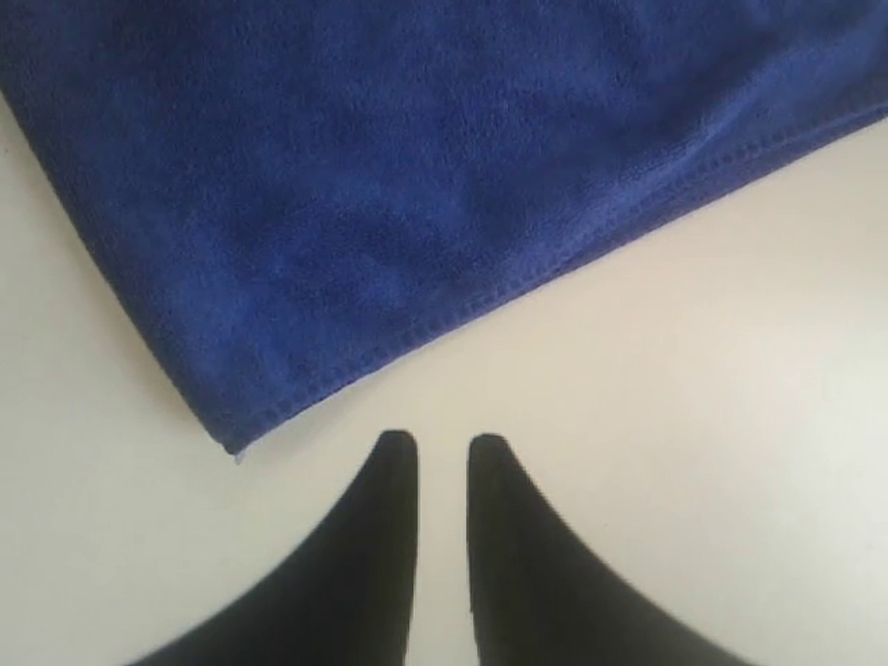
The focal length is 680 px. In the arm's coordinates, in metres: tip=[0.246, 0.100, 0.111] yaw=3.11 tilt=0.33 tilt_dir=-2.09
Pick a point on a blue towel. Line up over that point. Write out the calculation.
Blue towel: pixel (303, 186)
Where the gripper would land: (383, 384)
Offset right in the picture ≈ -0.026 m
Offset up in the picture ≈ 0.062 m
Picture right, in the arm's axes = (cos(yaw), sin(yaw)) = (cos(3.11), sin(3.11)) = (-1.000, 0.032)
Picture up, in the arm's axes = (-sin(yaw), cos(yaw)) = (-0.032, -1.000)
Move = offset right * picture right + offset up * picture up = -0.026 * (-1.000, 0.032) + 0.062 * (-0.032, -1.000) = (0.024, -0.063) m
Goal = tip + move = (0.246, 0.100) + (0.024, -0.063) = (0.270, 0.037) m
Length of the move = sqrt(0.024^2 + (-0.063)^2) = 0.067 m
Lined up to begin with (within 0.02 m)? 0.067 >= 0.02, so no
